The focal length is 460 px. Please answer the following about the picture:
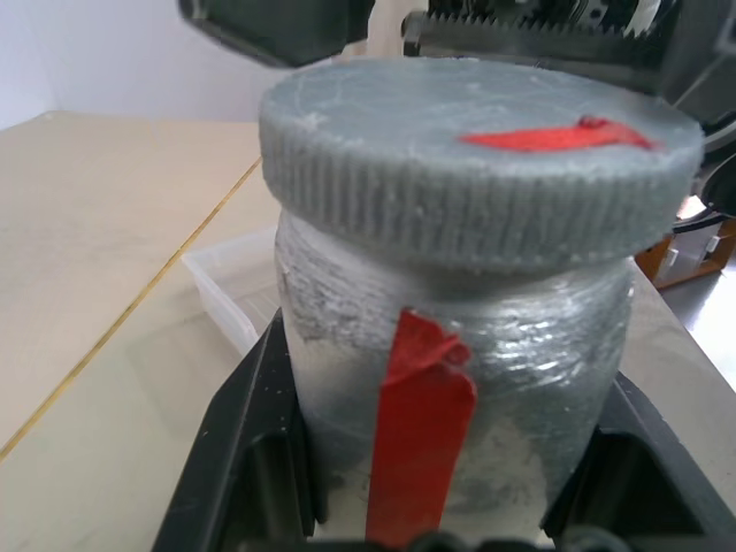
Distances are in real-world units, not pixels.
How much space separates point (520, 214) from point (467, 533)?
44 mm

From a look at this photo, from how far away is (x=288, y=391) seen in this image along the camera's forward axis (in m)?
0.064

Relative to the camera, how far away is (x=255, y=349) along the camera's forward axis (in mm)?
74

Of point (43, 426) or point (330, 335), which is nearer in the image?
point (330, 335)

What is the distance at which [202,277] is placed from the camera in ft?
0.969

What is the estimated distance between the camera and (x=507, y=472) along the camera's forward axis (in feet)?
0.189

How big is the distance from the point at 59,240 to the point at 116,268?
8.2 cm

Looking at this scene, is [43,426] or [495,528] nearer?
[495,528]

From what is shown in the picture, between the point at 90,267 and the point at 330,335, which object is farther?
the point at 90,267

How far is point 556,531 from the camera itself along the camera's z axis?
0.068 metres

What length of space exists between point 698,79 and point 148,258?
0.392m

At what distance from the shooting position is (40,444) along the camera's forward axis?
9.11 inches

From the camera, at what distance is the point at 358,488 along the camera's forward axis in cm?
6.1

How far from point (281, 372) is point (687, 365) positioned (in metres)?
0.312

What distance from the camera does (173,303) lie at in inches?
12.97

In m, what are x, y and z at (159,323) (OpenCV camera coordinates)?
(-0.146, 0.031, 0.310)

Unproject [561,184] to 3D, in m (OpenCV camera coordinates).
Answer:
(0.020, -0.010, 0.048)
